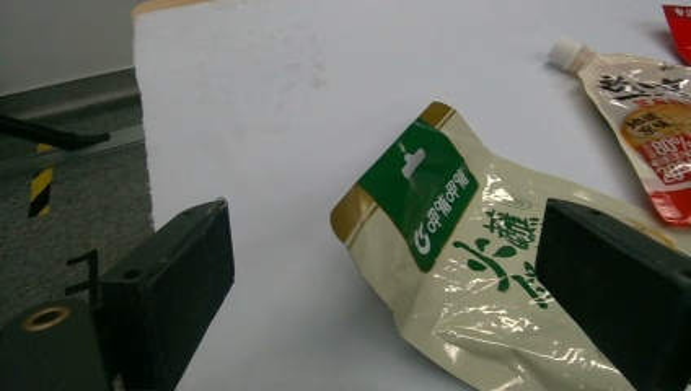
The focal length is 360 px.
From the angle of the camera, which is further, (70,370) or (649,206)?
(649,206)

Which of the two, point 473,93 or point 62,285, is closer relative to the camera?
point 473,93

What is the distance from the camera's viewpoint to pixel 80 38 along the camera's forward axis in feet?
3.775

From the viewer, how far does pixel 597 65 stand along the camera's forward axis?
0.824 ft

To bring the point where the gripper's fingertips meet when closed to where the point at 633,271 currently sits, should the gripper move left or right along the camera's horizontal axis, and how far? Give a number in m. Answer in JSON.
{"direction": "right", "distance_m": 0.045}

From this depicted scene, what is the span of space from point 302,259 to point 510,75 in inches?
8.25

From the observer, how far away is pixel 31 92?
1.196 m

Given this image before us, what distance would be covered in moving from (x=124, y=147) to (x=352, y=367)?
126.6 centimetres

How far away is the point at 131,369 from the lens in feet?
0.198

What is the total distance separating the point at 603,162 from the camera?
0.203 meters

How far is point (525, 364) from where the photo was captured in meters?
0.133

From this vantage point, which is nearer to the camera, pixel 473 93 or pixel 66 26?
pixel 473 93

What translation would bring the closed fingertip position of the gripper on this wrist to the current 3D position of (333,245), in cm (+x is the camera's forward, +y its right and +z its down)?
(5.6, -1.6, 1.6)

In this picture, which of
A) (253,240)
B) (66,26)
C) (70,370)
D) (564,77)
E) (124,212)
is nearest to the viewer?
(70,370)

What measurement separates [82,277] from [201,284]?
1006 mm

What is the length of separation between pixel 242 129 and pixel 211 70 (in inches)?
3.12

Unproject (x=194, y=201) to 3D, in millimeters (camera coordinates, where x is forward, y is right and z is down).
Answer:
(187, -80, 3)

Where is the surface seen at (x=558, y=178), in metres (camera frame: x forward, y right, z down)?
(0.194, 0.117, -0.009)

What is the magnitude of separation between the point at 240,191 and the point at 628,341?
16.9 cm

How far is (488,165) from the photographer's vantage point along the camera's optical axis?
0.201 metres

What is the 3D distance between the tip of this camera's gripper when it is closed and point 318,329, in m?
0.060

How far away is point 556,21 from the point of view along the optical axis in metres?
0.316

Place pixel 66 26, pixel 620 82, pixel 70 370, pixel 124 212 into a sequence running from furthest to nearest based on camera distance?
pixel 66 26 > pixel 124 212 > pixel 620 82 > pixel 70 370

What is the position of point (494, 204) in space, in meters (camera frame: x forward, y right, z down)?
(0.183, 0.077, 0.005)

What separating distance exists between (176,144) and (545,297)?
0.213m

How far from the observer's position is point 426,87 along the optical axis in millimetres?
253

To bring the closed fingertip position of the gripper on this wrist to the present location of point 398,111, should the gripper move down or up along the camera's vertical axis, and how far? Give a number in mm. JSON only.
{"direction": "up", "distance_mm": 63}
